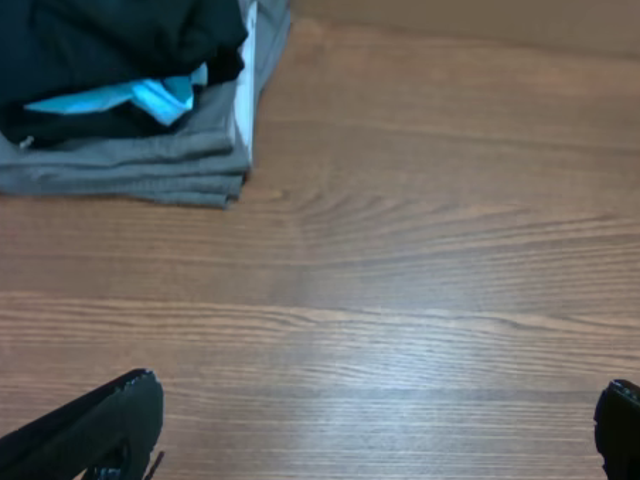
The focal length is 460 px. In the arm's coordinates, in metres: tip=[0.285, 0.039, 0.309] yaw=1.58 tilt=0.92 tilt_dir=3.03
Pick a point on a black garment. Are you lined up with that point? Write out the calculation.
Black garment: at (64, 34)
Going straight down, the gripper lands at: (318, 439)
Error right in the image ≈ -0.210 m
Error up in the image ≈ 0.265 m
Image right, in the arm's axes = (cos(yaw), sin(yaw)) = (cos(1.58), sin(1.58)) = (-0.009, 1.000)
Image up, in the arm's axes = (-sin(yaw), cos(yaw)) = (-1.000, -0.009)
Move = error right × image right + error up × image up = -0.210 × (-0.009, 1.000) + 0.265 × (-1.000, -0.009) = (-0.263, -0.212) m
New position = tip + move = (0.285, 0.039) + (-0.263, -0.212) = (0.022, -0.173) m
Length of the move = √((-0.263)² + (-0.212)²) = 0.338 m
Lined up (within 0.02 m)? 0.338 ≥ 0.02, so no
